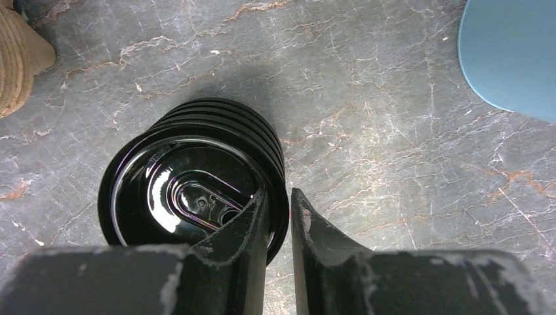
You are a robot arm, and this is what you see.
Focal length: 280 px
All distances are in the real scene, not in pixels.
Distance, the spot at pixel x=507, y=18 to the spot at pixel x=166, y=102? I get 213 millimeters.
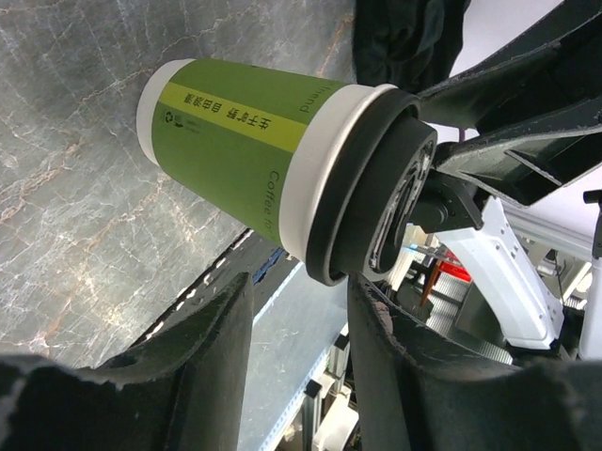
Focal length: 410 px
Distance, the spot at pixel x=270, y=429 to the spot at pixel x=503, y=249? I get 464 millimeters.
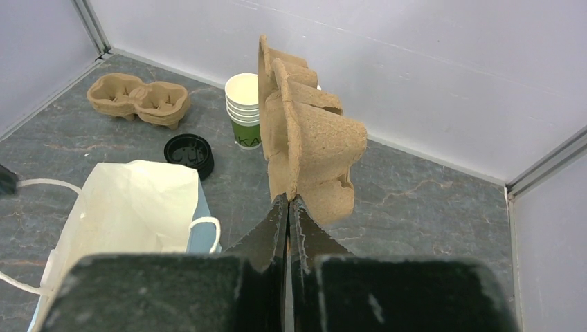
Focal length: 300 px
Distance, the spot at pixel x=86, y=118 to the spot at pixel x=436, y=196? I get 839 millimeters.
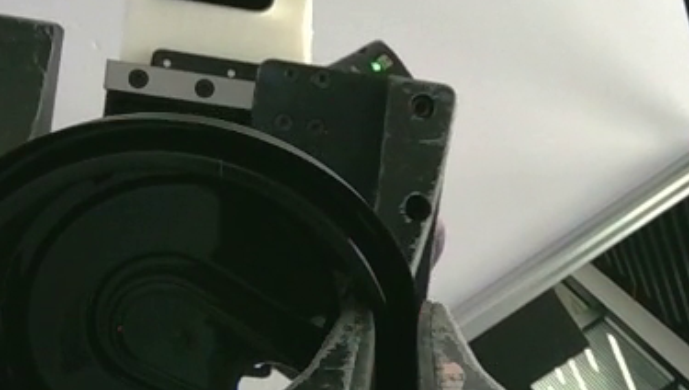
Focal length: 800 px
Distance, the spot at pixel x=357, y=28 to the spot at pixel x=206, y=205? I get 625 millimeters.
